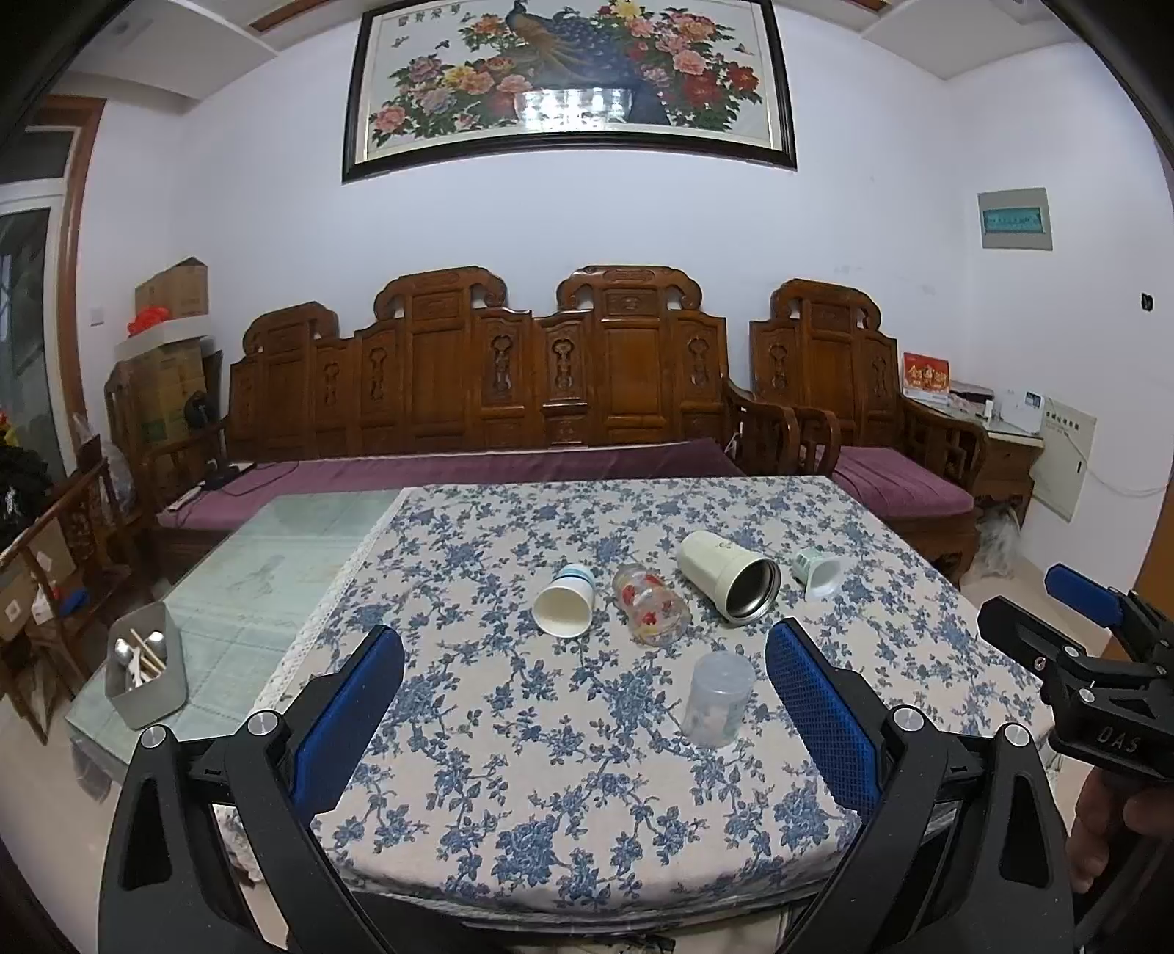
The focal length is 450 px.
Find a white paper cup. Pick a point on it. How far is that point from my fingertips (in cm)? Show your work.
Where the fingertips would meet: pixel (585, 616), depth ≈ 13.1 cm
White paper cup: pixel (563, 601), depth ≈ 51.7 cm
Ahead = object depth - fingertip depth = 51.7 - 13.1 = 38.6 cm
Right of the fingertips ≈ -2.7 cm
Down from the fingertips ≈ 8.5 cm
Straight-line distance = √(ahead² + right² + down²) = √(38.6² + (-2.7)² + 8.5²) = 39.6 cm
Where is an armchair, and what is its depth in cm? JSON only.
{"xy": [880, 410], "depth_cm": 155.9}
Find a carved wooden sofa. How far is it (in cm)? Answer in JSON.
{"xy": [513, 382], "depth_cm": 156.6}
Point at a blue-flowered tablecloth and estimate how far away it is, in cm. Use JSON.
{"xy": [513, 770], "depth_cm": 35.2}
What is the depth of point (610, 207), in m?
1.407
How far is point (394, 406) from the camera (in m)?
1.574
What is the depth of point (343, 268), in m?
1.449
